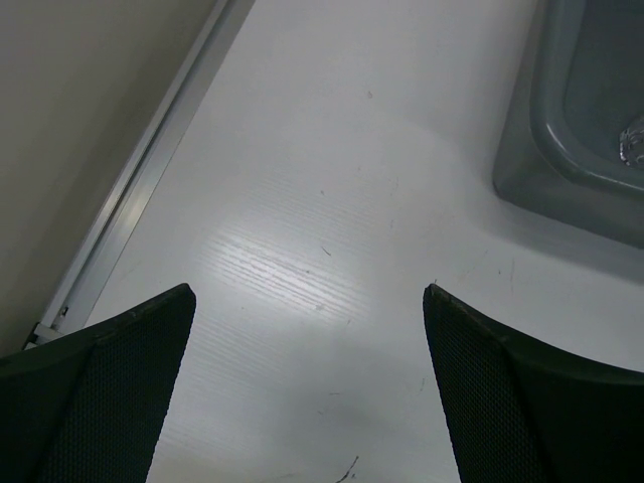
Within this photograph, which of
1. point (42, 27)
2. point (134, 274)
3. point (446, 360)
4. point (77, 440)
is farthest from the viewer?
point (134, 274)

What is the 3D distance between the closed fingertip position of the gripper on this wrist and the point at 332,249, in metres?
0.22

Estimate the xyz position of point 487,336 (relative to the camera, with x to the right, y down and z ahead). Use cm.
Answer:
(3.9, 2.2, 9.4)

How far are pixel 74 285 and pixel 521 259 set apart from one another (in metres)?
0.42

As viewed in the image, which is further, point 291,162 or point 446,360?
point 291,162

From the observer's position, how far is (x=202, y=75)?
1.316 ft

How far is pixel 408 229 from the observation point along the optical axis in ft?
1.23

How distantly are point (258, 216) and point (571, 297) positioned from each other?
11.85 inches

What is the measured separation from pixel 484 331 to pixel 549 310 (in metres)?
0.32

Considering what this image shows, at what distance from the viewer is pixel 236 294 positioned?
0.36m

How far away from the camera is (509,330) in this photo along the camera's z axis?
95mm

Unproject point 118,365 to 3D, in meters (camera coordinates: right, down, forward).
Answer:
(-0.049, 0.029, 0.094)

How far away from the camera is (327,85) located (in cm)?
40.0

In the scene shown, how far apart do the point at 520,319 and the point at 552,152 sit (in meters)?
0.18

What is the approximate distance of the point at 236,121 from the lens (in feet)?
1.28

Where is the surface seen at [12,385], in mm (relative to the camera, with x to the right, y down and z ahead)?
(-49, 22, 62)

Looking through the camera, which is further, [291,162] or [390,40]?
[390,40]

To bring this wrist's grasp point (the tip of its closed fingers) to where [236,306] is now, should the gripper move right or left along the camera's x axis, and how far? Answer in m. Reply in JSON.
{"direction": "left", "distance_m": 0.070}

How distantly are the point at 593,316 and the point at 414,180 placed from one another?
207 mm

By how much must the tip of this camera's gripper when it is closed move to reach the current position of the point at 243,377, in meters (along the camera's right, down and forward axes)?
(-0.063, 0.099, 0.195)

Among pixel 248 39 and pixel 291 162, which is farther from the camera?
pixel 248 39

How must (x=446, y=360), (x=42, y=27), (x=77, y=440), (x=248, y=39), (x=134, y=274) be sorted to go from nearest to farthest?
(x=77, y=440), (x=446, y=360), (x=42, y=27), (x=134, y=274), (x=248, y=39)

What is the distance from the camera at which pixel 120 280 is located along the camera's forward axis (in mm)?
358

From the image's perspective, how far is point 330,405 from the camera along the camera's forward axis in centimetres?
34.2

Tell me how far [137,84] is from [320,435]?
0.38 meters

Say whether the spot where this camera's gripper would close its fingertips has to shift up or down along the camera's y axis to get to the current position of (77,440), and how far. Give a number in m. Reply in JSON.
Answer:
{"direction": "down", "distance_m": 0.023}

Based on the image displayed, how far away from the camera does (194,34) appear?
0.42 m
